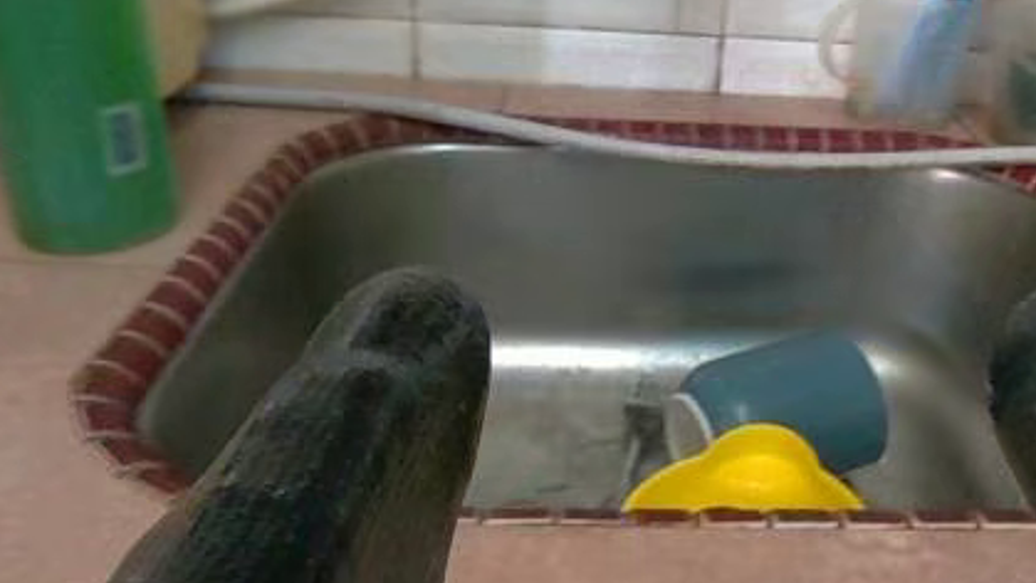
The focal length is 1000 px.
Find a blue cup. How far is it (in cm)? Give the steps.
Pixel: (785, 398)
Edges: (703, 363), (889, 420)
Span in the image = sqrt((889 - 703)^2 + (420 - 363)^2) = 195 px
Real span ≈ 9.7 cm
Depth = focal length * real span / span in the image = 1000 * 9.7 / 195 = 49.7 cm
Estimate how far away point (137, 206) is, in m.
0.379
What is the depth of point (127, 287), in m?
0.355
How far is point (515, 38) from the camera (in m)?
0.603
